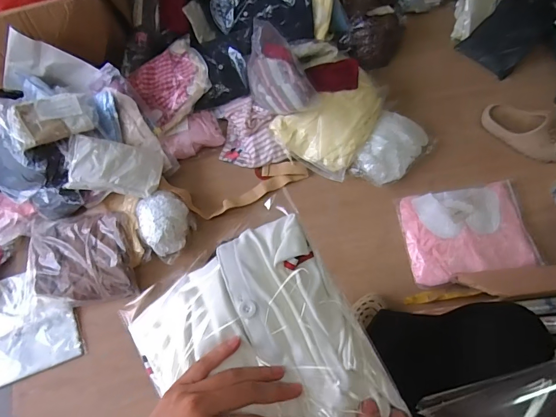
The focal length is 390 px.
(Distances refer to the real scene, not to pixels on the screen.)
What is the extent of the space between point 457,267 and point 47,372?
1.04 metres

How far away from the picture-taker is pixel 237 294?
15.25 inches

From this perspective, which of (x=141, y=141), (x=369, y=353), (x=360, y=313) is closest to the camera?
(x=369, y=353)

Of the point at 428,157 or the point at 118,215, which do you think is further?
the point at 428,157

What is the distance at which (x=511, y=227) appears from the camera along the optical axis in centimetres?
98.8

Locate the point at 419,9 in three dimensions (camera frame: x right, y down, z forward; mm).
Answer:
(445, -627, 1224)

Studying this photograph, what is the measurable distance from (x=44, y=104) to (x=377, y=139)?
0.86 m

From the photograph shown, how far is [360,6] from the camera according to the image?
44.96 inches

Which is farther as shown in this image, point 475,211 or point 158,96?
point 158,96

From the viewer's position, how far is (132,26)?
1120 millimetres

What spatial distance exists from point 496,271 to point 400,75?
61.5cm

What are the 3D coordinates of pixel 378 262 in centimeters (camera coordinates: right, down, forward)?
(26.4, 14.2, 102.3)

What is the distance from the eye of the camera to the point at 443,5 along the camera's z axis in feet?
4.19

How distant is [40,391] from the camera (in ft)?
3.05

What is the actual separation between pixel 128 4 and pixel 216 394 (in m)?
1.14

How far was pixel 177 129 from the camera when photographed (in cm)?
108.9

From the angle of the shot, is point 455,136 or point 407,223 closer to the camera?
point 407,223

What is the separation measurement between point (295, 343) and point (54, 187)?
88.0 centimetres

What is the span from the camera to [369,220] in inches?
40.76

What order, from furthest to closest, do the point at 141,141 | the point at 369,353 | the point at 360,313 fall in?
1. the point at 141,141
2. the point at 360,313
3. the point at 369,353

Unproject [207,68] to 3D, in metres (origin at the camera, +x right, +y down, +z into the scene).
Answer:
(-0.195, -0.385, 1.069)

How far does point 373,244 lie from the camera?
1029mm

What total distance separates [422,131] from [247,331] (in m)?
0.93
